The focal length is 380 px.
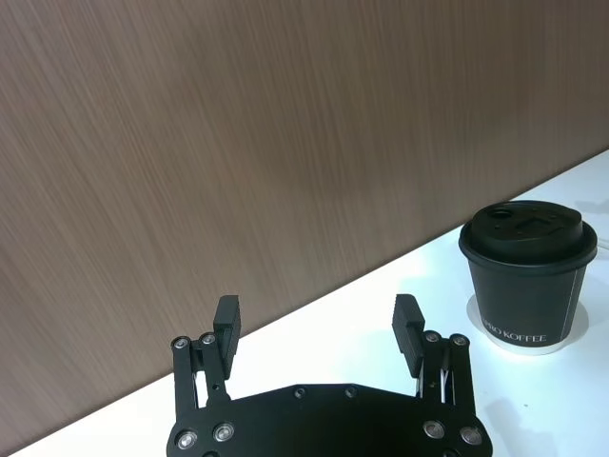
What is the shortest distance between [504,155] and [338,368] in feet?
1.23

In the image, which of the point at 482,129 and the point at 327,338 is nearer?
the point at 327,338

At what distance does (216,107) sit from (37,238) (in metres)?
0.19

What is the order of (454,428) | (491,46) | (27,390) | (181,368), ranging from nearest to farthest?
1. (454,428)
2. (181,368)
3. (27,390)
4. (491,46)

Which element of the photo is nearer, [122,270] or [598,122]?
[122,270]

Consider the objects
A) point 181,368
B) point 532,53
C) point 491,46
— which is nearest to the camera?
point 181,368

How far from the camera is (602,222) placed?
17.00 inches

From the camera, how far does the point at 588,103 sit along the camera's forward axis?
55.2cm

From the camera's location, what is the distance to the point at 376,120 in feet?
1.34

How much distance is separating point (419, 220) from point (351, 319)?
16.5 centimetres

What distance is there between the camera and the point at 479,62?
1.457 ft

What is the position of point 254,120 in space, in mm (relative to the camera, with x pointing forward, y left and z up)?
(352, 46, 104)

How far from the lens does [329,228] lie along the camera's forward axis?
42.4cm

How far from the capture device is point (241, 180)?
36.4cm

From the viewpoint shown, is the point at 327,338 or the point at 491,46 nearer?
the point at 327,338

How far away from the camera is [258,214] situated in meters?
0.38

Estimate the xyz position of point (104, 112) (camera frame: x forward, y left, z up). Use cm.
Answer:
(30.0, 16.1, 9.5)

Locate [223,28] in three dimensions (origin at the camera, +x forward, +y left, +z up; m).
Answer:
(0.318, 0.069, 0.173)

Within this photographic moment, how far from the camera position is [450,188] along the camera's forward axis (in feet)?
1.59

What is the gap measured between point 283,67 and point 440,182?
9.75 inches

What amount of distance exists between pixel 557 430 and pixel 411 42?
0.37 m

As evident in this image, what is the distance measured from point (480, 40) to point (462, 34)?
1.12 inches

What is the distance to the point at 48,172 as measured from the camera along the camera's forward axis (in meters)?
0.30
